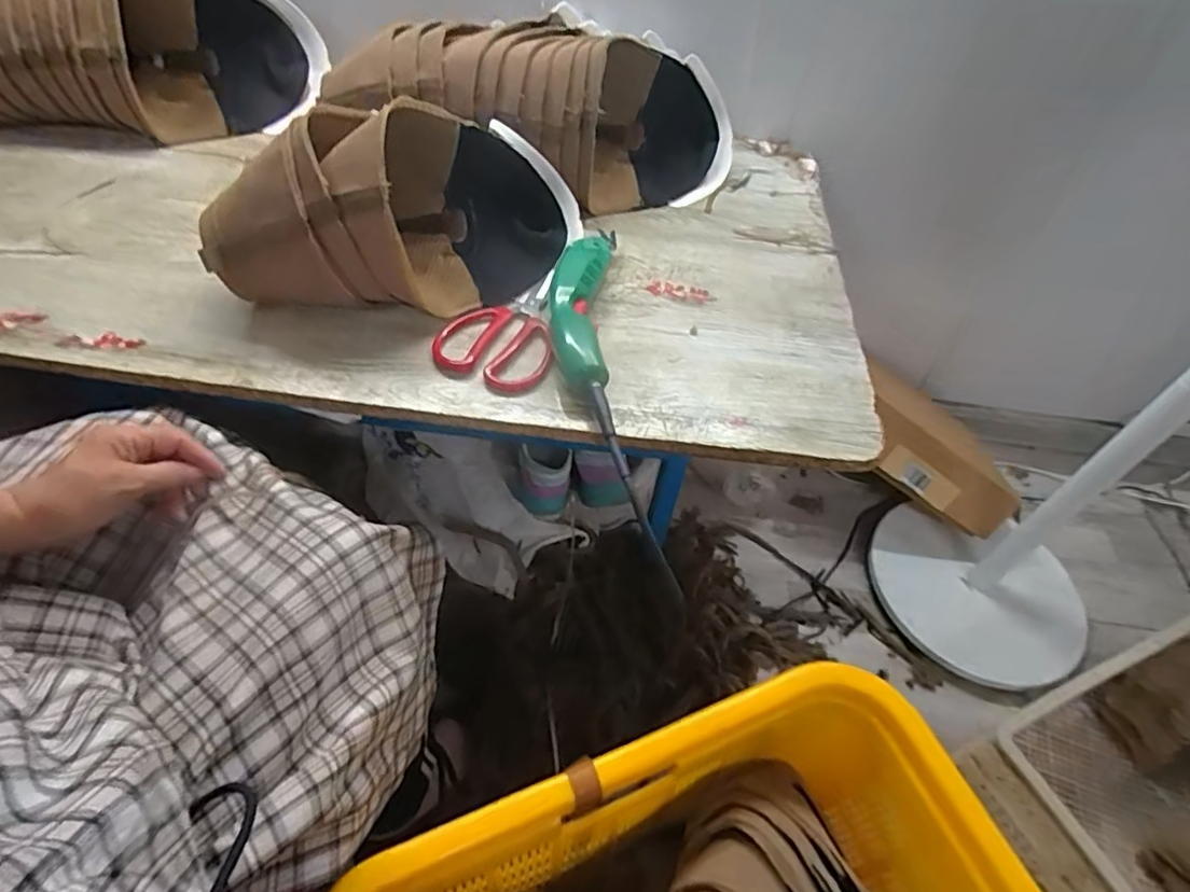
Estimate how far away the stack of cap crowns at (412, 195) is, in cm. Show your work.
Endpoints: (212, 202), (579, 231)
Actual span ≈ 34.9 cm
Span in the image = √((579 − 212)² + (231 − 202)²) = 368 px
Focal length ≈ 640 px
Distance from the camera = focal length × actual span ÷ span in the image = 640 × 34.9 ÷ 368 = 60.7 cm
